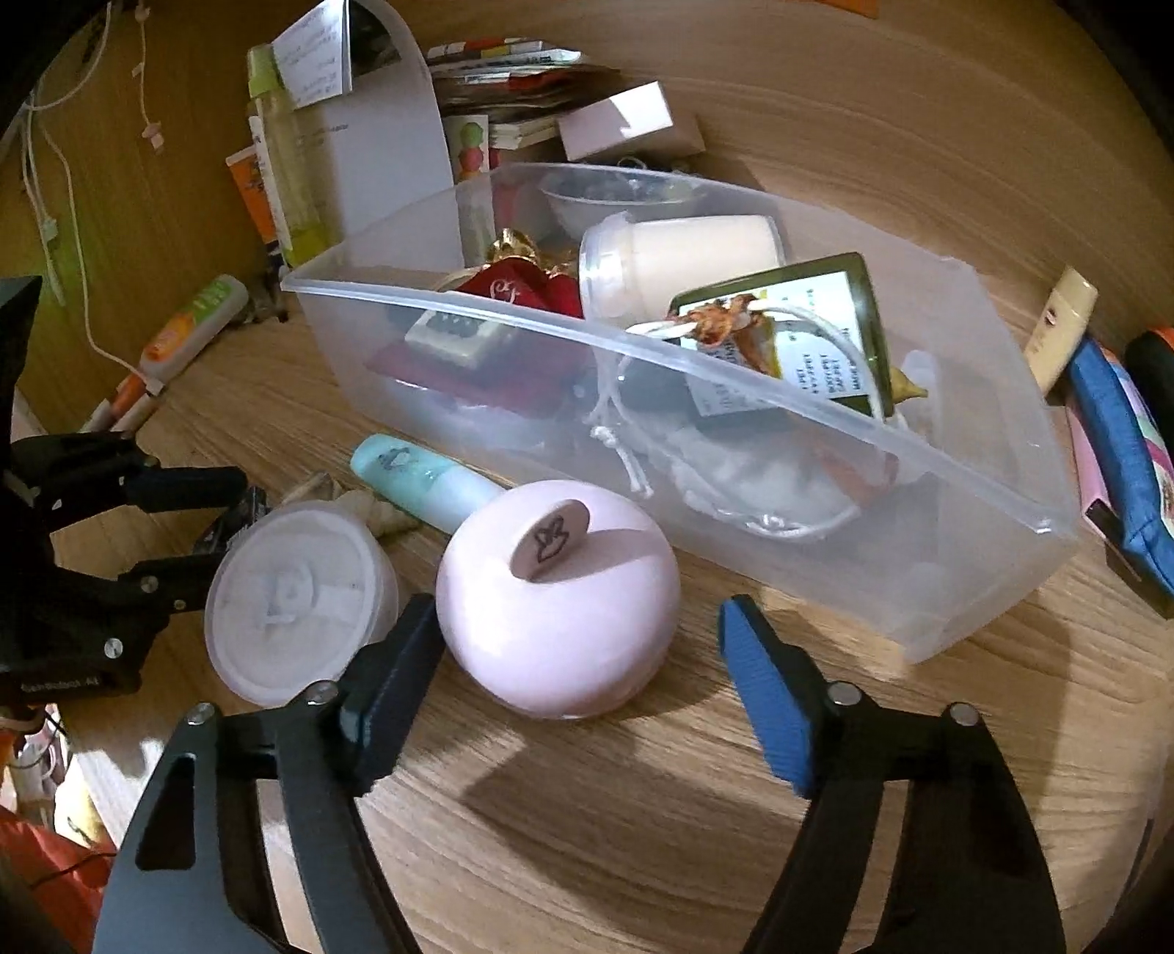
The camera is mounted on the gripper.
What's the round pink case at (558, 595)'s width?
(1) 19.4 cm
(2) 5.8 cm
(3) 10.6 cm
(2)
